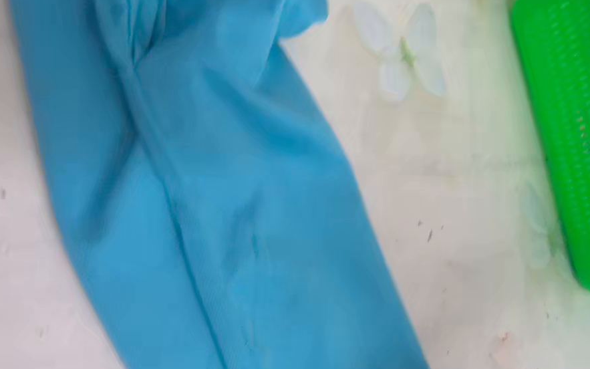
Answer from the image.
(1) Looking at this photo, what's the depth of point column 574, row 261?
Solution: 48.7 cm.
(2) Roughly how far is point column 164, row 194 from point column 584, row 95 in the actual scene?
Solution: 40.4 cm.
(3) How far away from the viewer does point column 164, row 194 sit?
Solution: 24.0 cm.
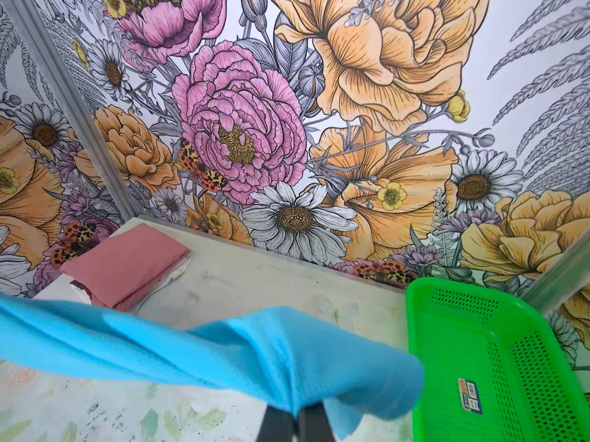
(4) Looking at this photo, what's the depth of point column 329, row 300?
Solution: 63.1 cm.
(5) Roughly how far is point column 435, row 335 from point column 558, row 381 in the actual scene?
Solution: 19.4 cm.
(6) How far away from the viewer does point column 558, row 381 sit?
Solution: 41.7 cm.
